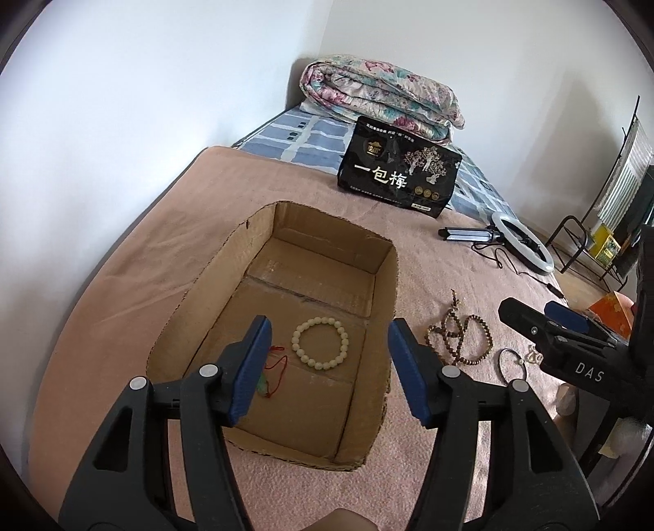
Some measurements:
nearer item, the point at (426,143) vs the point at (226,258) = The point at (226,258).
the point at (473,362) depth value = 270 mm.
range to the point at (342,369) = 233 mm.
